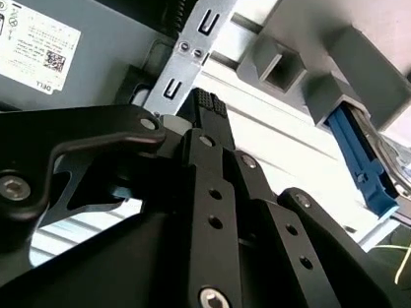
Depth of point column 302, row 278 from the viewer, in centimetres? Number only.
8.1
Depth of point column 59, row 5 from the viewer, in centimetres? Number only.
18.3
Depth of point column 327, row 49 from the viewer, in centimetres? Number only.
35.5
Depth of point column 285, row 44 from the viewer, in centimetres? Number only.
35.2
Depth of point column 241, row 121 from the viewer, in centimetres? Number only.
40.6
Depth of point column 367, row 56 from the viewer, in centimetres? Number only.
29.9
